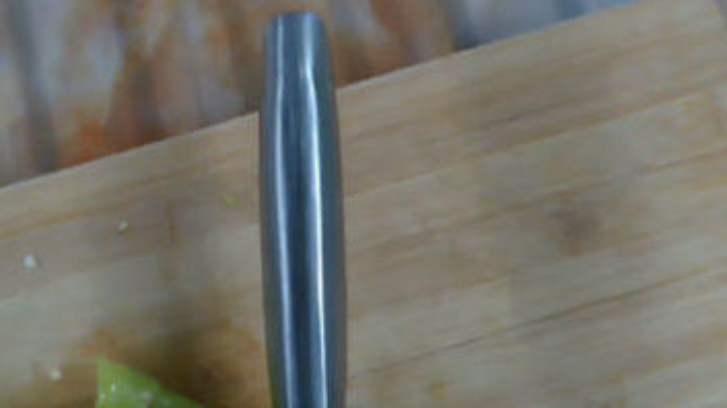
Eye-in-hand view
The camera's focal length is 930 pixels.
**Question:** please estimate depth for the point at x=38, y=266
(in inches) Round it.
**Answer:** 12 in.

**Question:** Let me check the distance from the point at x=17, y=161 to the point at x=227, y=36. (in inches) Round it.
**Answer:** 4 in.

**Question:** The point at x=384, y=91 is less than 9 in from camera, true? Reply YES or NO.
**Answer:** NO.

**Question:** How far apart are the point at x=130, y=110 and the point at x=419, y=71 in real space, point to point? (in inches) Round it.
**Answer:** 4 in.

